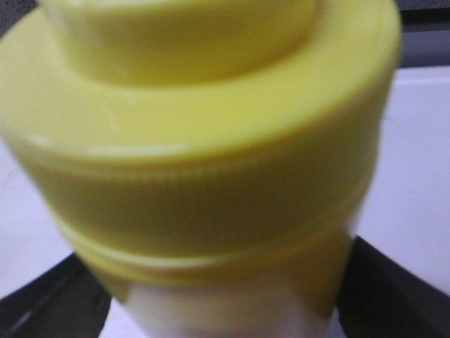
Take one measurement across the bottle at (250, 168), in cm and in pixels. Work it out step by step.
Physical span ≈ 27.8 cm
Edges: (25, 168), (373, 168)
Apparent span = 373 − 25 = 348 px
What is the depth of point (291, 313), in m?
0.129
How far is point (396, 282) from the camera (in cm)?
8.2
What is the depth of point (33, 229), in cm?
24.8
